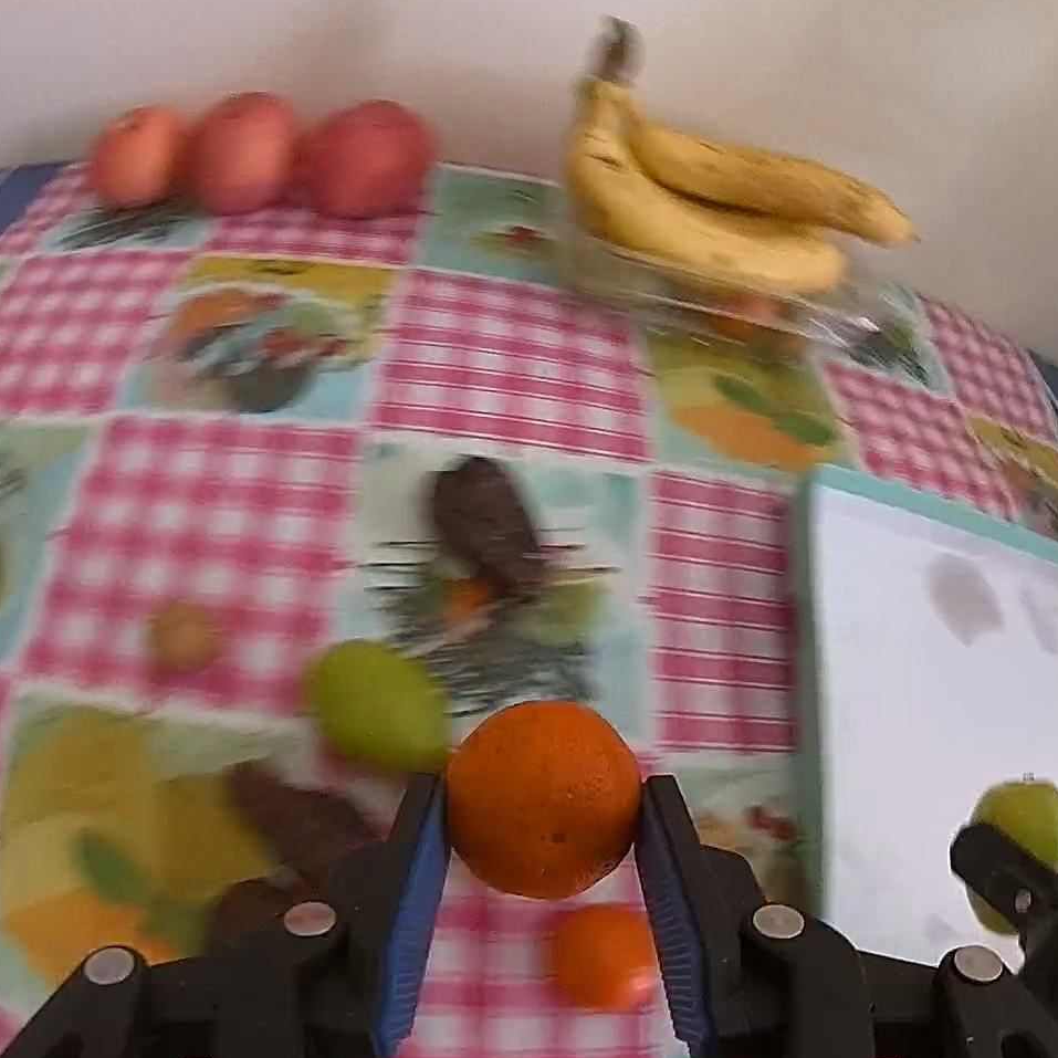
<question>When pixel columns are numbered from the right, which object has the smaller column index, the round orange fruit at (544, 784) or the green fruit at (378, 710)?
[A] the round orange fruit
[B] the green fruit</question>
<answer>A</answer>
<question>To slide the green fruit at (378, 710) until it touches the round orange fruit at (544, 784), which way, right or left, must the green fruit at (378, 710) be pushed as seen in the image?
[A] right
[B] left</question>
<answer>A</answer>
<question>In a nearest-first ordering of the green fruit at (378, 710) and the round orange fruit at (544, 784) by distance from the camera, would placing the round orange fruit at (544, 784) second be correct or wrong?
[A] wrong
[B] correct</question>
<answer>A</answer>
